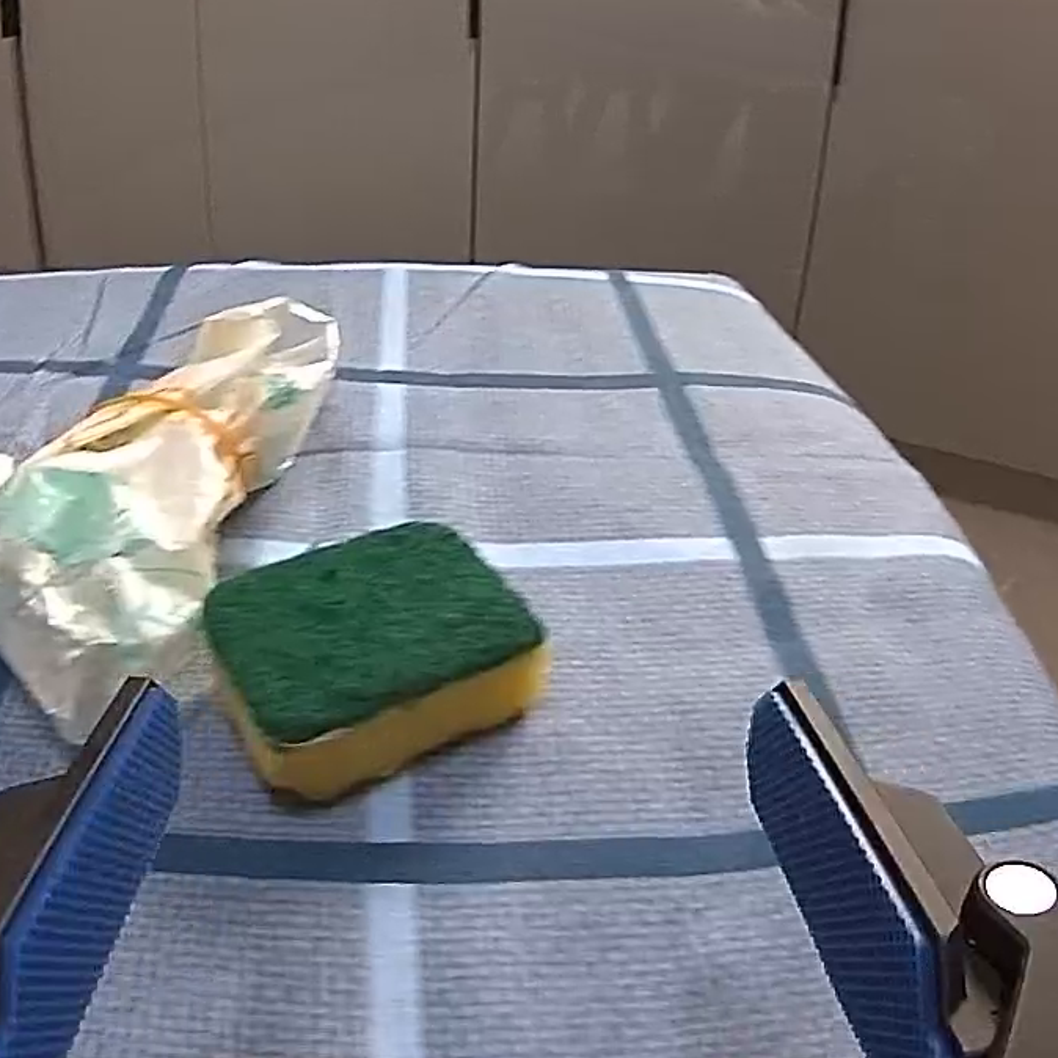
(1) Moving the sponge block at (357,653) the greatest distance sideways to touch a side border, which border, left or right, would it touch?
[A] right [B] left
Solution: [A]
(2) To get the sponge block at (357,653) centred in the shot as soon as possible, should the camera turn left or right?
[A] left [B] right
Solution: [A]
